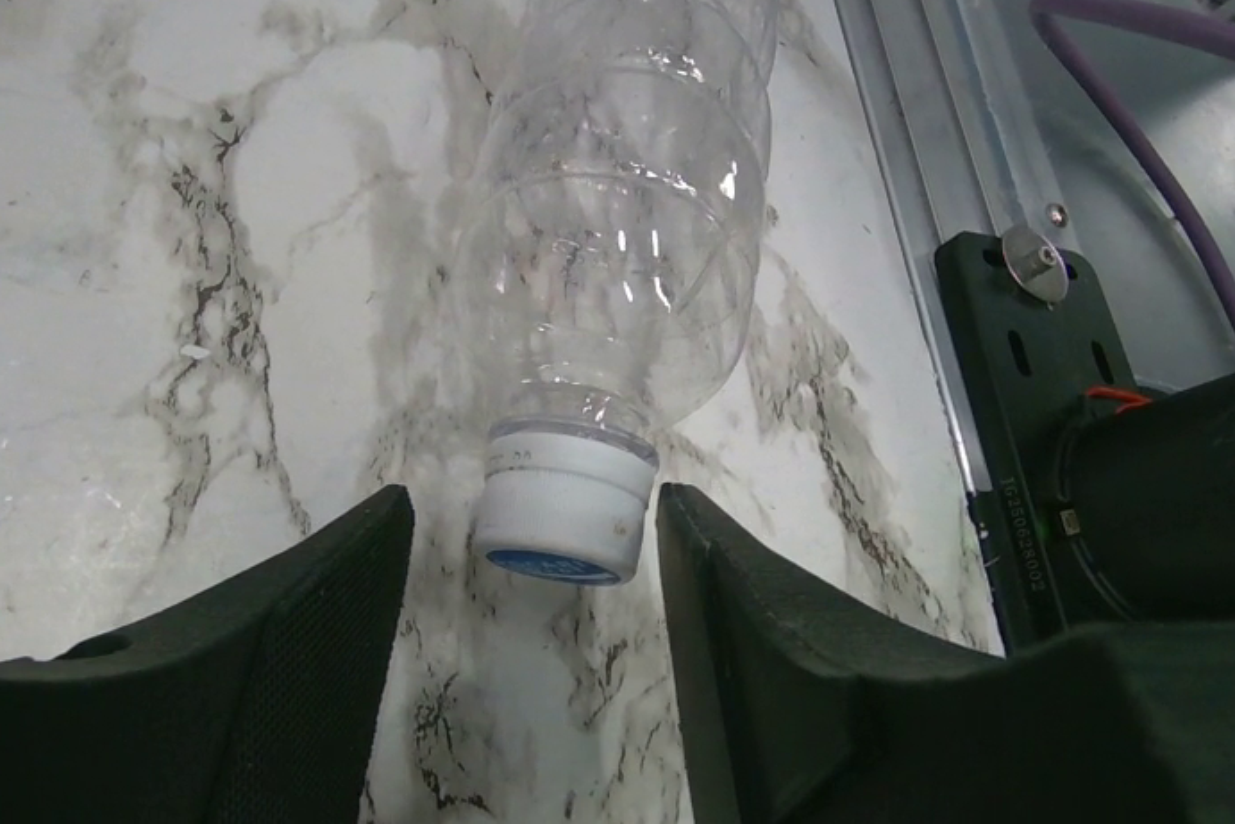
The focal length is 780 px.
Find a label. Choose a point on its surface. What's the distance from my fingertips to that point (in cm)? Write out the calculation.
Where the fingertips would meet: at (531, 501), depth: about 14.9 cm
Label: at (549, 565), depth: about 13.7 cm
Ahead = object depth - fingertip depth = 13.7 - 14.9 = -1.2 cm
Right of the fingertips: about 0.4 cm
Down from the fingertips: about 1.0 cm
Total distance = sqrt(ahead^2 + right^2 + down^2) = sqrt((-1.2)^2 + 0.4^2 + 1.0^2) = 1.6 cm
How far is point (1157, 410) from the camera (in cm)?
21.0
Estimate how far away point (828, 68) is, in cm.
27.6
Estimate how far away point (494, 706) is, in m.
0.156
